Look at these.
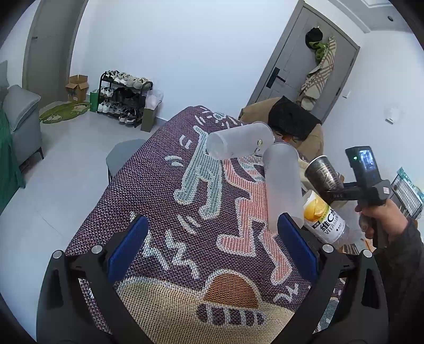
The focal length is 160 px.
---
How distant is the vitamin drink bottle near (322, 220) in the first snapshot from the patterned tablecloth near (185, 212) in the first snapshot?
around 23.4 cm
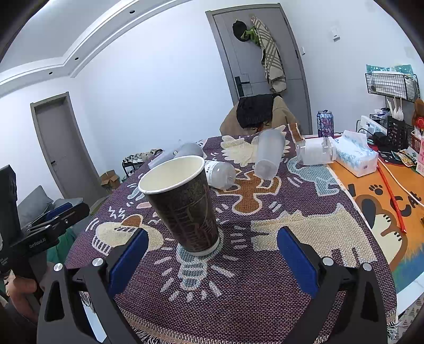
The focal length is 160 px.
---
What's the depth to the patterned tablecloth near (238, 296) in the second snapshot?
around 16.1 cm
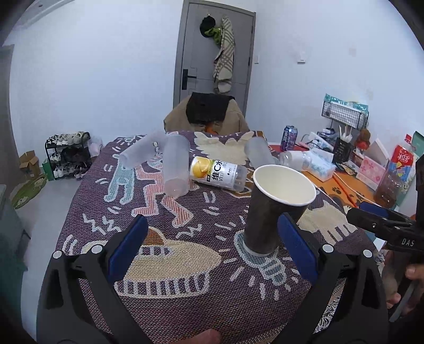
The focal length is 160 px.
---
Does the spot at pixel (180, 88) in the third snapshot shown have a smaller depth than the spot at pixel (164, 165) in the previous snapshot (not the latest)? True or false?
false
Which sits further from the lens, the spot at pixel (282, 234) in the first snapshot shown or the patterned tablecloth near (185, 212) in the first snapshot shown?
the patterned tablecloth near (185, 212) in the first snapshot shown
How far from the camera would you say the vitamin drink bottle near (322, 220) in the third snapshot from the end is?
around 23.1 cm
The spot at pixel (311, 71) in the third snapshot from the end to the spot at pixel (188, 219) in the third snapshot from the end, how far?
around 177.6 cm
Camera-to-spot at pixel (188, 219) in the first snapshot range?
around 20.1 cm
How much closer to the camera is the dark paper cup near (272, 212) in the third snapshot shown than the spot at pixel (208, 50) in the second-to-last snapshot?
120.8 cm
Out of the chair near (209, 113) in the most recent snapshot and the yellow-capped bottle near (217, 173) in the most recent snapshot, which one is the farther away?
the chair
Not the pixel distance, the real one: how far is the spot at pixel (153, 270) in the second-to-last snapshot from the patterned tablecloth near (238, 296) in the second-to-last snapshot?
around 14.1 cm
